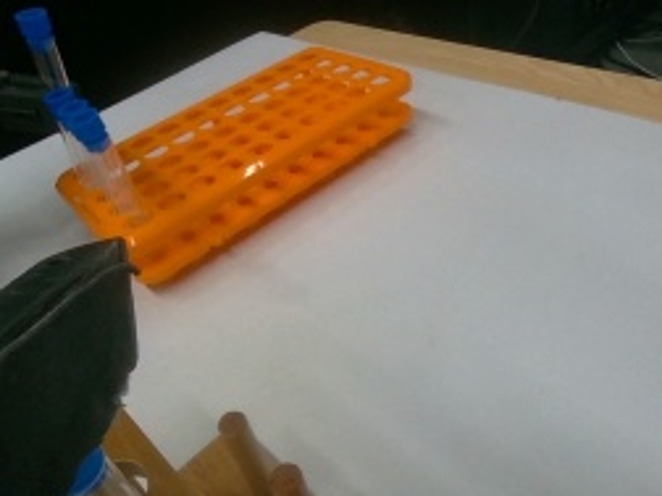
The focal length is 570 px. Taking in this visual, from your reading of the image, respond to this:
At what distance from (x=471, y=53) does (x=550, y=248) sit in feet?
1.07

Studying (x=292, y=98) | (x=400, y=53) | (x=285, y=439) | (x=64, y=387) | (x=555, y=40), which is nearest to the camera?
(x=64, y=387)

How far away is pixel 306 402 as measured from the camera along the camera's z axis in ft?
0.91

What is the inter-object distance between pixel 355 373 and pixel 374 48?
45.0 centimetres

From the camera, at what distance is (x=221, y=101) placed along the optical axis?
0.45 metres

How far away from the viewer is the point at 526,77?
0.52 m

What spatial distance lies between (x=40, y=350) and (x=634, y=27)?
7.443 feet

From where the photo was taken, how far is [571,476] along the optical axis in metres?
0.23

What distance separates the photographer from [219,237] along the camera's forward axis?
363mm

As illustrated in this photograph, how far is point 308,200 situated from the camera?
404mm

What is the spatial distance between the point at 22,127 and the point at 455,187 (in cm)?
27.2

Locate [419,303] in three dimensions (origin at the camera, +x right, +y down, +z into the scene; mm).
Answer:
(48, 30, 310)

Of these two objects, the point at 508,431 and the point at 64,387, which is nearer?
the point at 64,387

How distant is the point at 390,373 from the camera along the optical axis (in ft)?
0.92

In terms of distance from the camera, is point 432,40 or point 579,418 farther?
point 432,40

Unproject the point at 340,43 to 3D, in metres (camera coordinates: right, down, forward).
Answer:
(0.011, -0.241, 0.662)

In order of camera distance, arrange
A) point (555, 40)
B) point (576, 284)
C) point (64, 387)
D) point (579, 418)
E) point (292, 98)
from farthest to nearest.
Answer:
point (555, 40) > point (292, 98) > point (576, 284) > point (579, 418) > point (64, 387)

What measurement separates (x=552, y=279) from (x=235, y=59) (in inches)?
18.39

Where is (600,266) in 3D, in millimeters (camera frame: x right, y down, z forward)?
(145, 10, 302)

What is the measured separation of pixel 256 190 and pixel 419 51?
0.31m

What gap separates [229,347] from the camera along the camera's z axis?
314 mm

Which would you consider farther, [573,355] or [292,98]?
[292,98]

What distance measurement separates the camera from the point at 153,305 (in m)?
0.35
